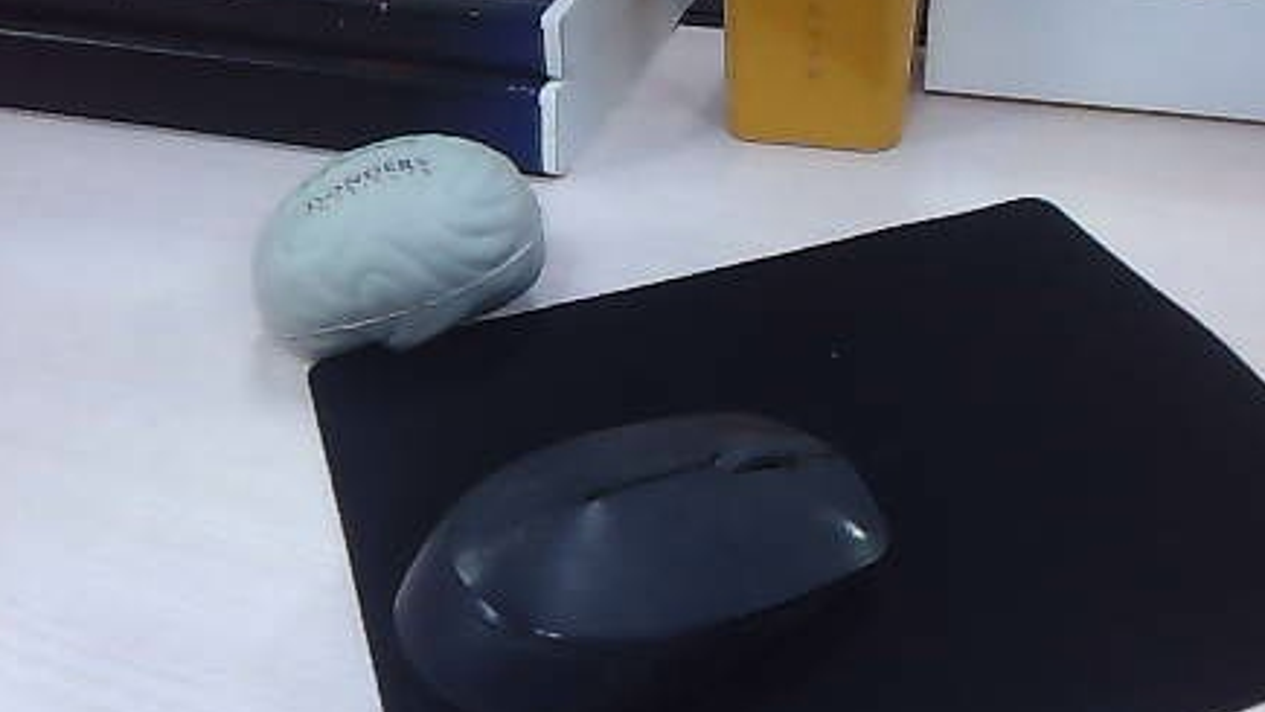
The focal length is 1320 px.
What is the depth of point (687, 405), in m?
0.329
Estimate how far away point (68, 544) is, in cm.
29.4
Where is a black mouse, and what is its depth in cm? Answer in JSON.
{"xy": [615, 568], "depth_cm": 24.3}
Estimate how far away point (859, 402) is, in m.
0.329
